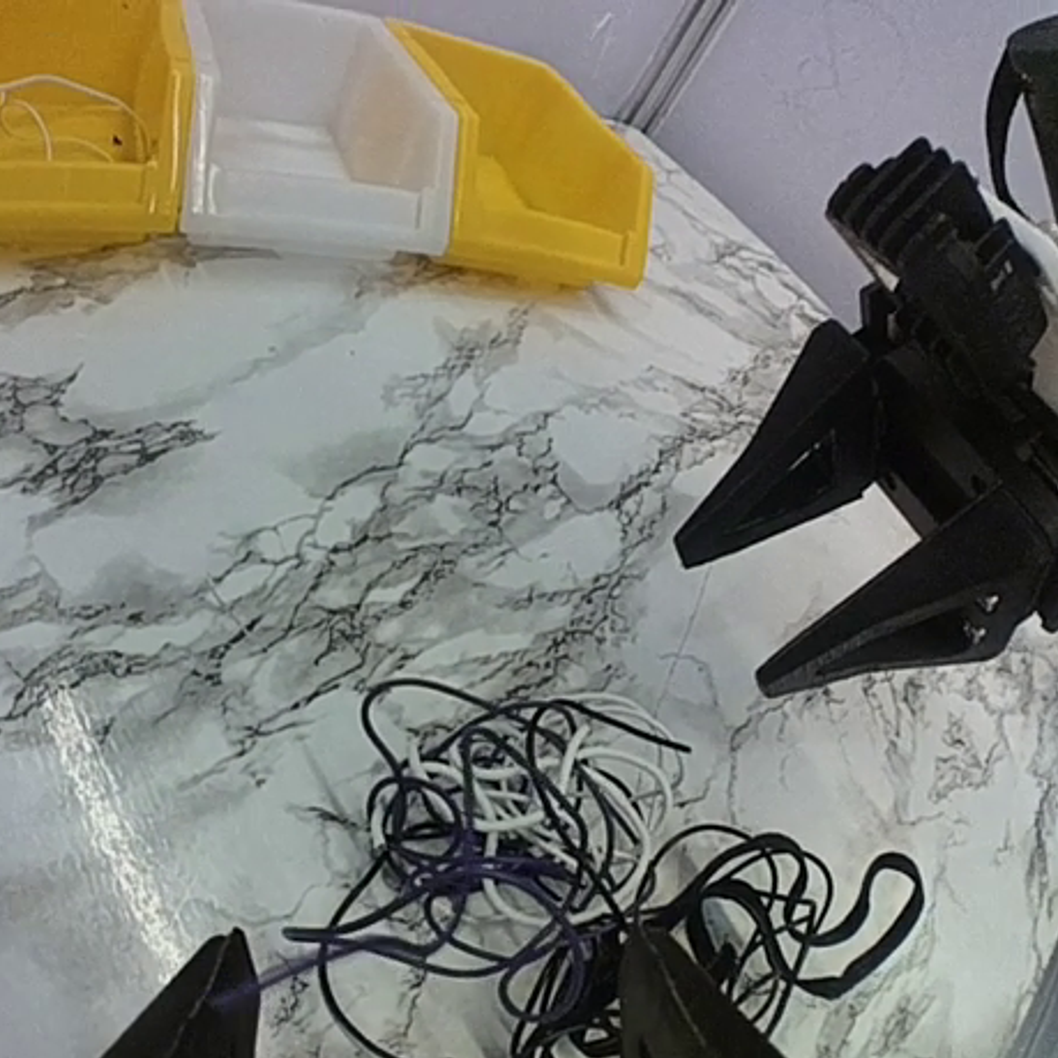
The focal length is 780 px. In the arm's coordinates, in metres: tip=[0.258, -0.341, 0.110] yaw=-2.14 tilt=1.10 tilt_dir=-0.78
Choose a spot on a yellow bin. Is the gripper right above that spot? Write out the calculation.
Yellow bin: at (40, 114)
Going straight down, the gripper lands at: (287, 1010)
Offset right in the image: about -0.190 m
Offset up in the image: about 0.388 m
Image right, in the arm's axes = (cos(yaw), sin(yaw)) = (cos(-2.14), sin(-2.14)) = (-0.539, -0.842)
Image up, in the arm's axes = (-sin(yaw), cos(yaw)) = (0.842, -0.539)
Move = offset right * image right + offset up * image up = -0.190 * (-0.539, -0.842) + 0.388 * (0.842, -0.539) = (0.429, -0.049) m
Goal = tip + move = (0.258, -0.341) + (0.429, -0.049) = (0.687, -0.390) m
Length of the move = sqrt(0.429^2 + (-0.049)^2) = 0.432 m
Lined up (within 0.02 m)? 0.432 >= 0.02, so no
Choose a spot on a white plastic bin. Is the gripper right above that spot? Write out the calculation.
White plastic bin: at (321, 148)
Going straight down, the gripper lands at: (287, 1010)
Offset right in the image: about -0.030 m, after correcting for the viewing angle (in raw pixels, the point is right of the landing spot)
Offset up in the image: about 0.422 m
Image right, in the arm's axes = (cos(yaw), sin(yaw)) = (cos(-2.14), sin(-2.14)) = (-0.539, -0.842)
Image up, in the arm's axes = (-sin(yaw), cos(yaw)) = (0.842, -0.539)
Move = offset right * image right + offset up * image up = -0.030 * (-0.539, -0.842) + 0.422 * (0.842, -0.539) = (0.371, -0.202) m
Goal = tip + move = (0.258, -0.341) + (0.371, -0.202) = (0.629, -0.543) m
Length of the move = sqrt(0.371^2 + (-0.202)^2) = 0.422 m
Lined up (within 0.02 m)? 0.422 >= 0.02, so no
